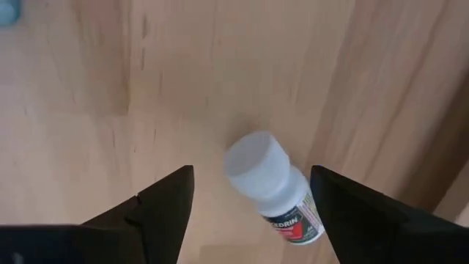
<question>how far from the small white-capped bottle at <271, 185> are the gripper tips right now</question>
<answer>23mm</answer>
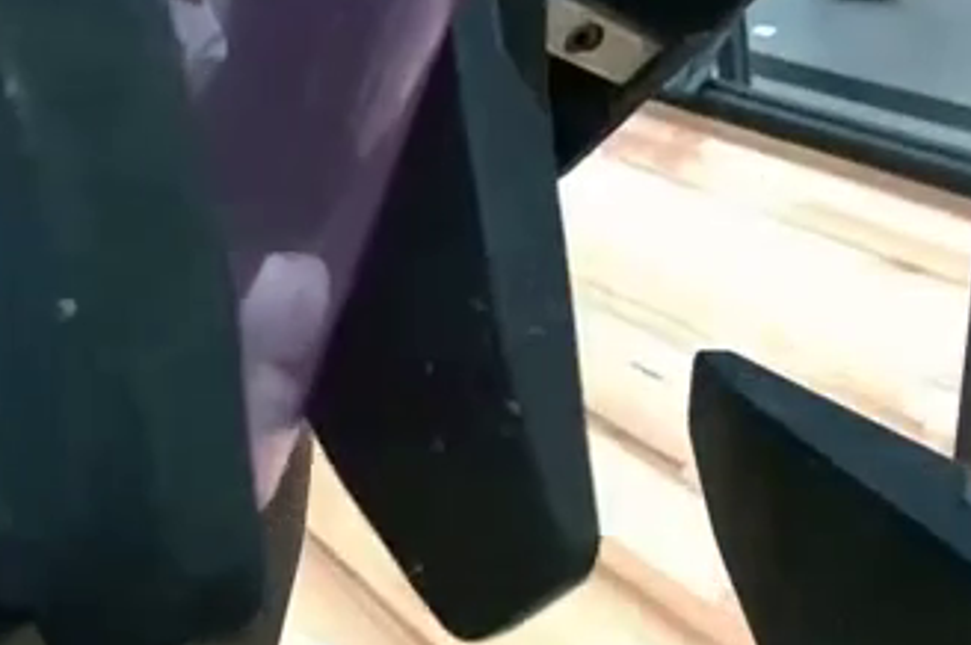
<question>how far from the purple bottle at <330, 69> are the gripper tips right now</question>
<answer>58mm</answer>
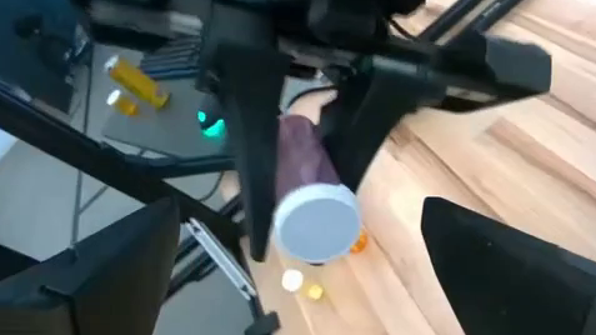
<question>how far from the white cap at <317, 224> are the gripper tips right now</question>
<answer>19mm</answer>
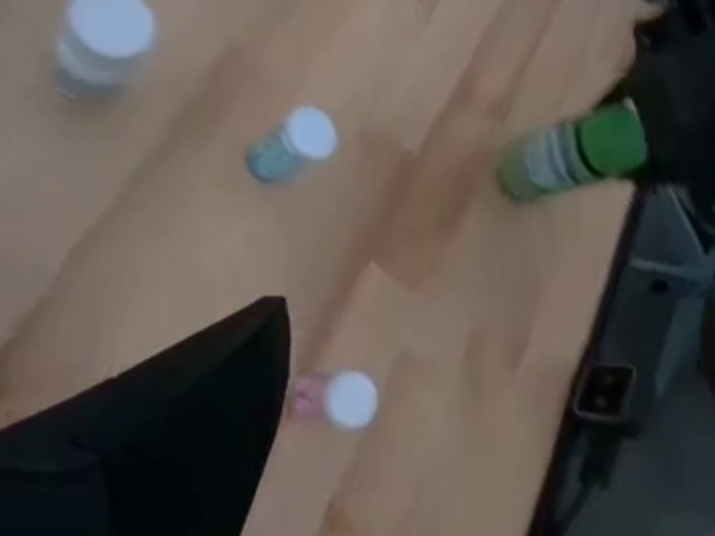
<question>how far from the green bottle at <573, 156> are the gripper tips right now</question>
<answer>329mm</answer>
